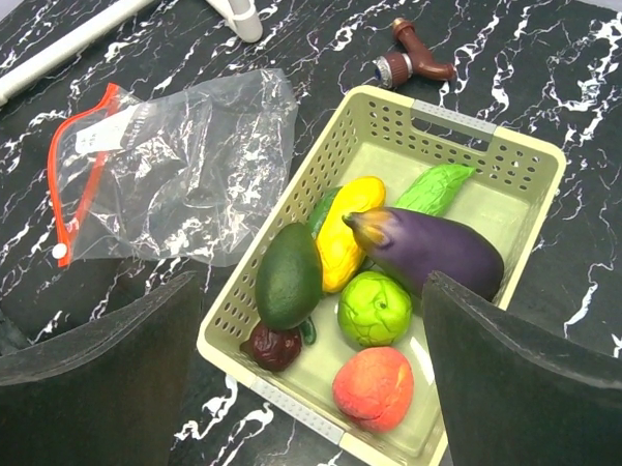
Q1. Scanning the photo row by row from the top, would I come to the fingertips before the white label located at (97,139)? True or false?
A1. False.

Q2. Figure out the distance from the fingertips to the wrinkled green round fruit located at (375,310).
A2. The gap is 23.2 cm.

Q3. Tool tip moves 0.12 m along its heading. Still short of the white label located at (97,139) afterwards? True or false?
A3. True

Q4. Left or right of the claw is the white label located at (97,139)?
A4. Left, that's it.

